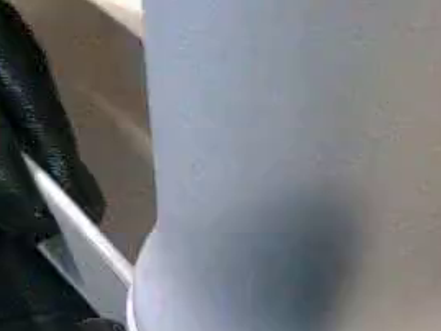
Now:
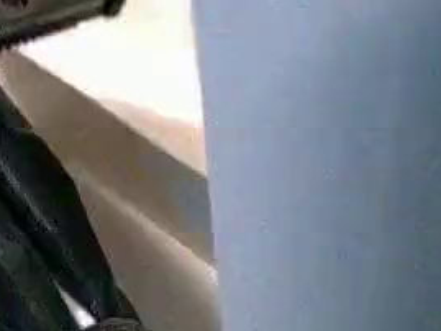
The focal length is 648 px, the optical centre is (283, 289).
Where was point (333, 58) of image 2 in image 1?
out of view
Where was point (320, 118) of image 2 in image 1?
out of view
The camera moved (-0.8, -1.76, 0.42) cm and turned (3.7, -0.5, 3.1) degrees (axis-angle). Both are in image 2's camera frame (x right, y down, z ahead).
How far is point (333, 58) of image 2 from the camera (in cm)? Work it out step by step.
In image 1: out of view, so can't triangulate
Depth by eye ≈ 4.1 cm
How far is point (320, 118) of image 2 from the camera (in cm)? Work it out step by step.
In image 1: out of view, so can't triangulate
Depth by eye ≈ 4.4 cm
